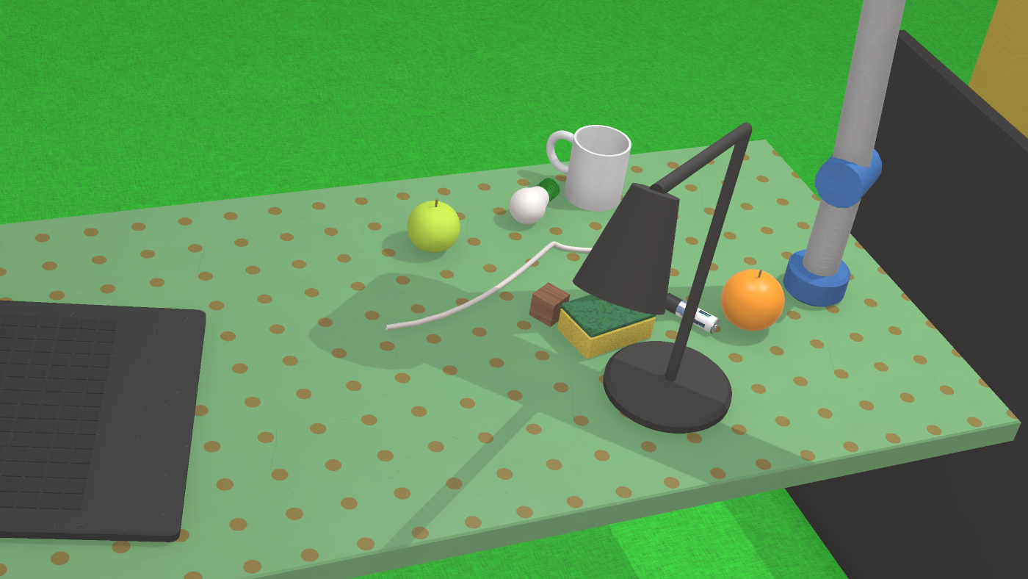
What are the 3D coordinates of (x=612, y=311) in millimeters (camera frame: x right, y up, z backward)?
(104, -23, -1629)

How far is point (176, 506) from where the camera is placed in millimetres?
1362

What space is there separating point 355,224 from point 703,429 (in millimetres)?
480

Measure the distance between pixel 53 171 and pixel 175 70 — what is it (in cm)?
43.8

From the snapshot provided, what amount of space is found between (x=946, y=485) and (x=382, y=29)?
185.4 cm

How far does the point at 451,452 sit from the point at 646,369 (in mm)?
238

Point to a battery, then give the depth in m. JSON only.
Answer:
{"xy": [701, 316], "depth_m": 1.674}

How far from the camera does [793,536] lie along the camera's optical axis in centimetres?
233.2

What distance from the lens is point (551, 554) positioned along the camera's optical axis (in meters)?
2.240

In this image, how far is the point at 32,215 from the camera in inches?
107.29

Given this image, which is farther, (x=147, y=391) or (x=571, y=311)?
(x=571, y=311)

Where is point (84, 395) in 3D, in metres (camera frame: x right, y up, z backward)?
(-0.409, -0.101, -1.459)

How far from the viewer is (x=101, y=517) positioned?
134.1 centimetres

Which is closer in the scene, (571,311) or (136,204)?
(571,311)

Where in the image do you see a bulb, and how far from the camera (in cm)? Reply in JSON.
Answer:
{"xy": [533, 201], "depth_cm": 177.2}

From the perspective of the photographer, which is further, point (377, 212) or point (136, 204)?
point (136, 204)

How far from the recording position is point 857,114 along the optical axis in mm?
1610

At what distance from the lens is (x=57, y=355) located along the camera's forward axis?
1.497 m

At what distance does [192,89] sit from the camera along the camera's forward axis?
3128 millimetres
